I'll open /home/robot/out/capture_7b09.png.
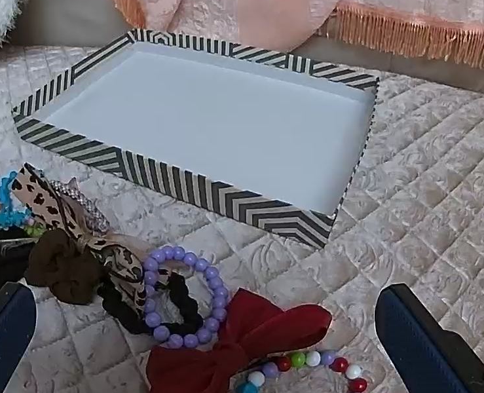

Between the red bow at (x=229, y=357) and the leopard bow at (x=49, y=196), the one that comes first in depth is the red bow.
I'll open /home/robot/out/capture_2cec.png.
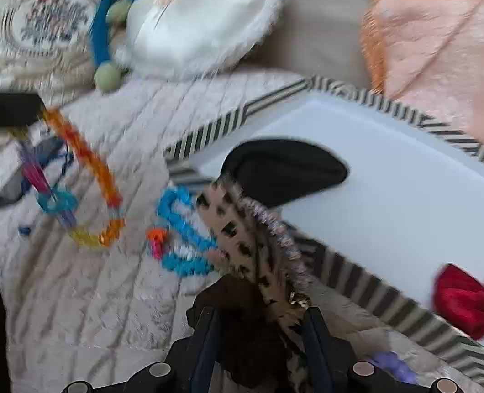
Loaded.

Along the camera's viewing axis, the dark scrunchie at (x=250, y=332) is 5 in out.
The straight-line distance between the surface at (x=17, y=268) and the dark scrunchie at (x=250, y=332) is 9 in.
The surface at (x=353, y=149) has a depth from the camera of 10 in.
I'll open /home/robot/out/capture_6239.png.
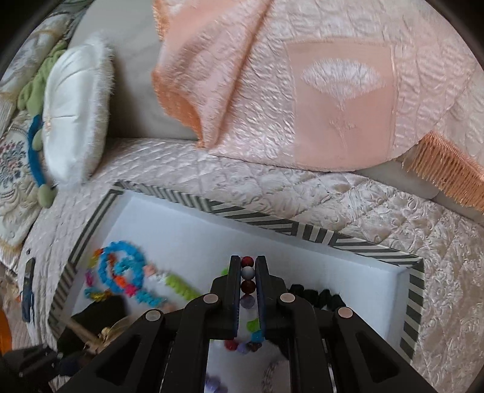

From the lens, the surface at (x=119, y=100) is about 11 in away.
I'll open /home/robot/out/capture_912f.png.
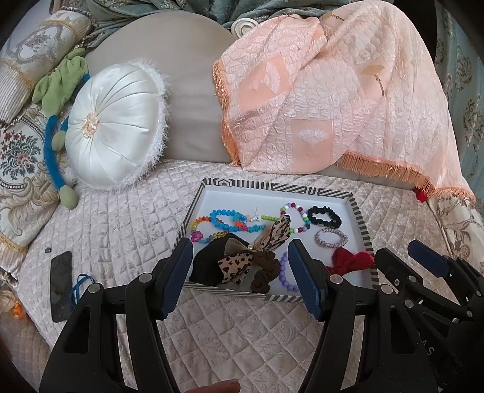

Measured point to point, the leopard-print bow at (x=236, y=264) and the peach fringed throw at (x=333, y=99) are 16 in apart.
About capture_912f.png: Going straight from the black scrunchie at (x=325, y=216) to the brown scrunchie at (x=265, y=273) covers 8 in.
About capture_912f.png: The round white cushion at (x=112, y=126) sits 14 in from the camera.
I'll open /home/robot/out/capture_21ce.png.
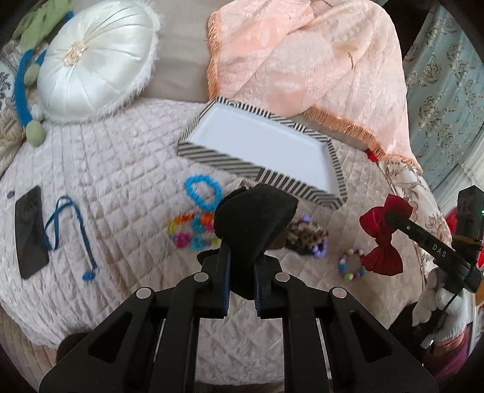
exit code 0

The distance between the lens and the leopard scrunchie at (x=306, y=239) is 10 in.
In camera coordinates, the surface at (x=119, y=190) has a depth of 10 in.
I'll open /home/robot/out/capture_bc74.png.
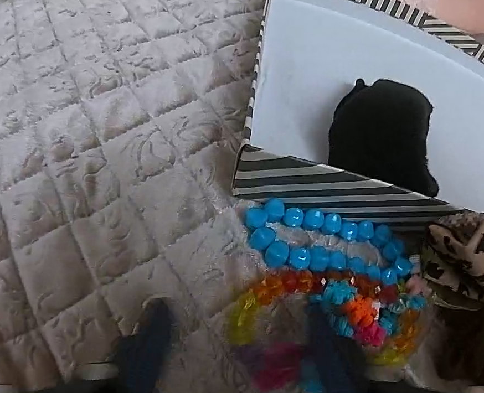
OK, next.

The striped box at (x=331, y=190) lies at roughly 5 in from the camera.
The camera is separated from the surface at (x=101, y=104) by 7 in.
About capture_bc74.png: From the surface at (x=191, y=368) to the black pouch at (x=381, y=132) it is 5 in.
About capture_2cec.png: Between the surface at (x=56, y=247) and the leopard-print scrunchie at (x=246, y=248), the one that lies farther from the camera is the surface at (x=56, y=247).
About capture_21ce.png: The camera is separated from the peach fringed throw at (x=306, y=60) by 15 in.
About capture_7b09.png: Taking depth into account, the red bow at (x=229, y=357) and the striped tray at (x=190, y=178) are 6 in apart.
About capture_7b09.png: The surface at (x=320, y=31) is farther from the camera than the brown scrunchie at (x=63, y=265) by 9 in.
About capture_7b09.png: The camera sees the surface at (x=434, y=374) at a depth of 3 in.
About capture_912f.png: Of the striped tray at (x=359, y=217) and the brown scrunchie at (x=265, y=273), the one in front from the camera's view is the brown scrunchie.
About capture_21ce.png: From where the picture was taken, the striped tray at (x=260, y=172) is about 12 in away.
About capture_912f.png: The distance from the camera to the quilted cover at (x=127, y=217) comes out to 14 in.
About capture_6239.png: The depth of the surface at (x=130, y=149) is 13 in.
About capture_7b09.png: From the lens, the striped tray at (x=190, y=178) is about 12 in away.
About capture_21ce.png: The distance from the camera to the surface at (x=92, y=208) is 8 in.
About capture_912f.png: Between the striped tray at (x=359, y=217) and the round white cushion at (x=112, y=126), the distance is 23 in.
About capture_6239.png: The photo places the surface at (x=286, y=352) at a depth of 4 in.
